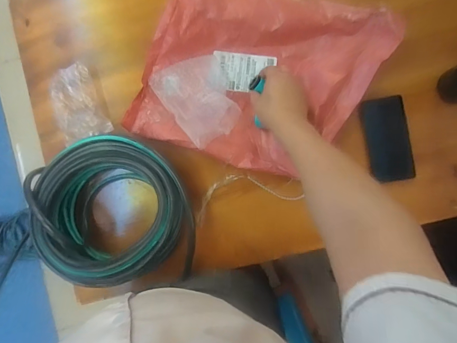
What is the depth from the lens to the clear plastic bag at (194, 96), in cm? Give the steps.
Edges: (176, 62), (221, 135)
Actual size across the line of sight ~ 16.5 cm
Apparent size = sqrt((221 - 176)**2 + (135 - 62)**2) = 86 px
Focal length ~ 350 px
Distance from the camera = focal length * actual size / apparent size = 350 * 16.5 / 86 = 67.2 cm
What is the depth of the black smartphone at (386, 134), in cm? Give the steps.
Edges: (378, 97), (395, 181)
Actual size across the line of sight ~ 16.9 cm
Apparent size = sqrt((395 - 378)**2 + (181 - 97)**2) = 86 px
Distance from the camera = focal length * actual size / apparent size = 350 * 16.9 / 86 = 68.8 cm
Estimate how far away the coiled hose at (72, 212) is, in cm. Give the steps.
Edges: (28, 208), (191, 210)
Actual size across the line of sight ~ 31.2 cm
Apparent size = sqrt((191 - 28)**2 + (210 - 208)**2) = 163 px
Distance from the camera = focal length * actual size / apparent size = 350 * 31.2 / 163 = 67.0 cm
